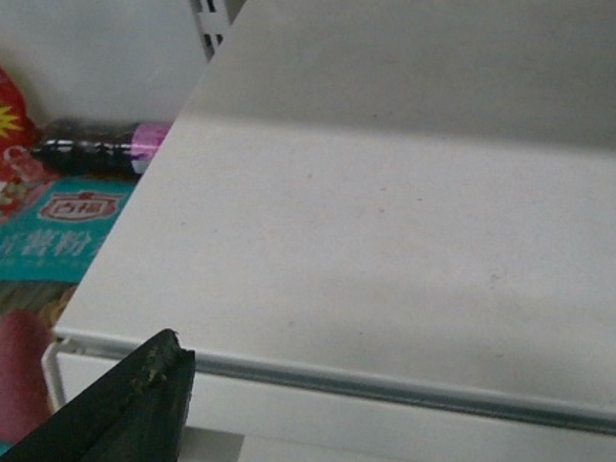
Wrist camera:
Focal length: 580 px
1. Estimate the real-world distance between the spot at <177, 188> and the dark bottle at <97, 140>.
0.37 m
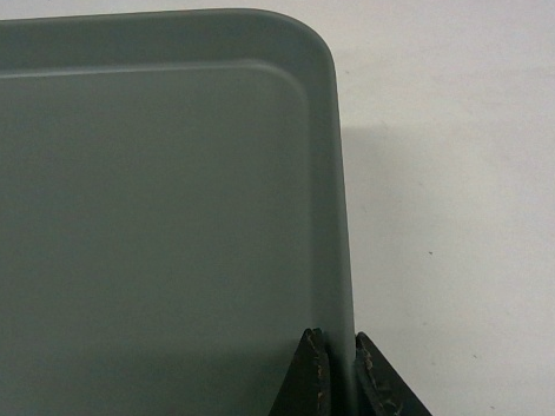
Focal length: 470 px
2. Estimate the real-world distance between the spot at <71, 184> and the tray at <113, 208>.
0.02 m
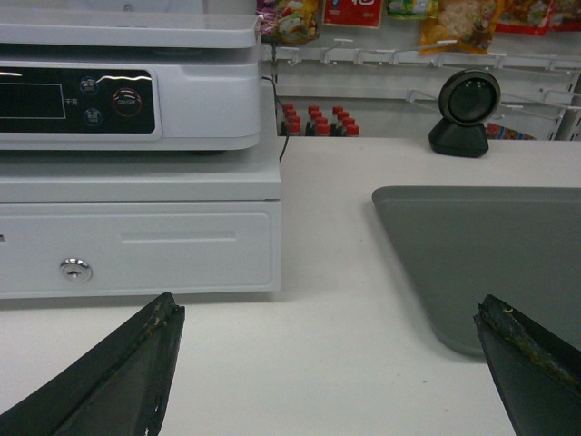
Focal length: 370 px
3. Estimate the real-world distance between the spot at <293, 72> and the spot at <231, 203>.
0.94 m
